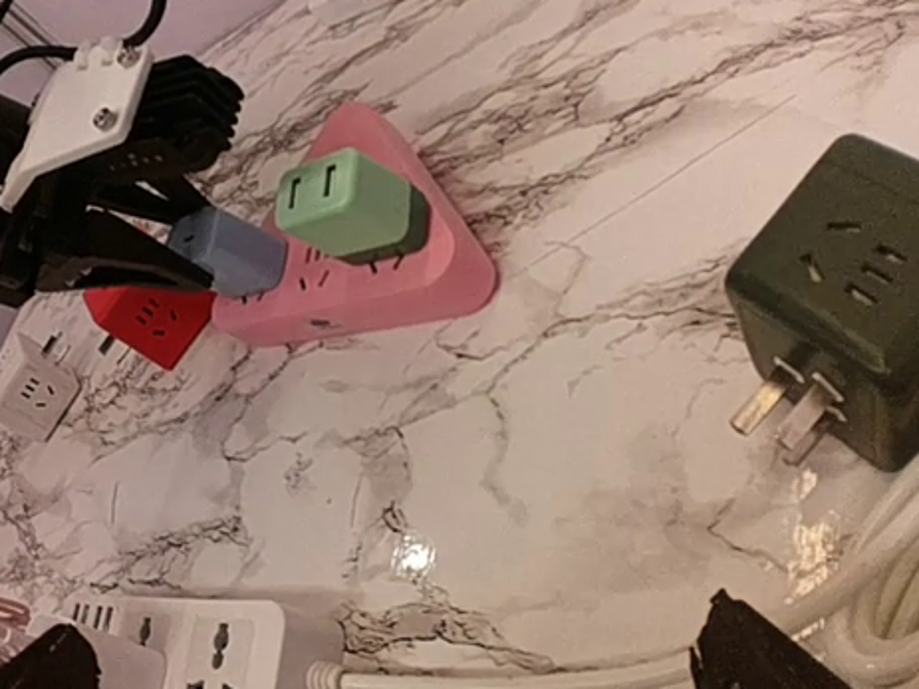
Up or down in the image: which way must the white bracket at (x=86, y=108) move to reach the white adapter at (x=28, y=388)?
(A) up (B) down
B
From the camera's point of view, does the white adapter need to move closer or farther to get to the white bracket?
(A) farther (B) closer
B
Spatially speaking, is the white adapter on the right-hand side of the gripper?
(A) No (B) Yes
A
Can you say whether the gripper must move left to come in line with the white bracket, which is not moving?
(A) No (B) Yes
B
